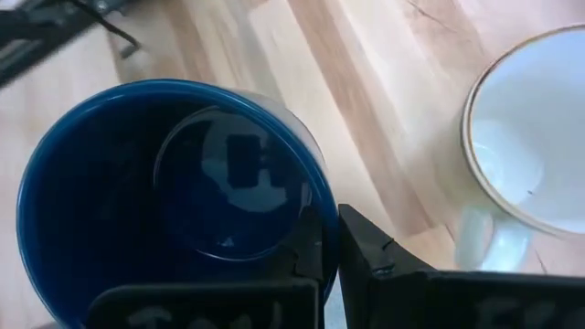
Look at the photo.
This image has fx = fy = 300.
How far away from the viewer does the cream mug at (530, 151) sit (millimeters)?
approx. 230 millimeters

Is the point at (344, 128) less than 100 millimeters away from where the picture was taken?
no

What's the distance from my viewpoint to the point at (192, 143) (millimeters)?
approx. 143 millimeters

